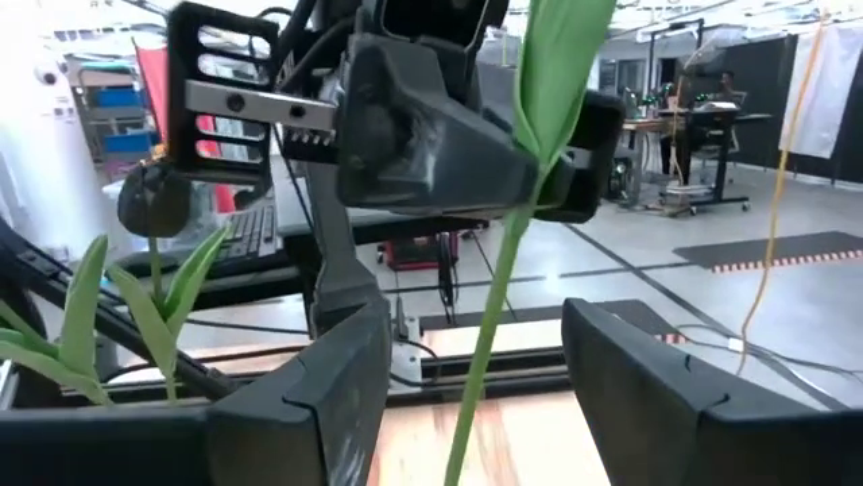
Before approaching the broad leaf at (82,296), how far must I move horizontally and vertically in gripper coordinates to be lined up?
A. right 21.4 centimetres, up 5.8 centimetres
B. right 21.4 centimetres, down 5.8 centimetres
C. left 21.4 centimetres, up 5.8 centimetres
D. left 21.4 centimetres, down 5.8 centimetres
D
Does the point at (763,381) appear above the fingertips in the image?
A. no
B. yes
A
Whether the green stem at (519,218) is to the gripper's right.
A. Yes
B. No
A
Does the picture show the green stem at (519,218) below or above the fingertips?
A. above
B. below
A
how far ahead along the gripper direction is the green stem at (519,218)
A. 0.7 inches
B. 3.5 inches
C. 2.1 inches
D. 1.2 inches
A
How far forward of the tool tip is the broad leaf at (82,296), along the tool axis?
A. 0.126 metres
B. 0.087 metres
A
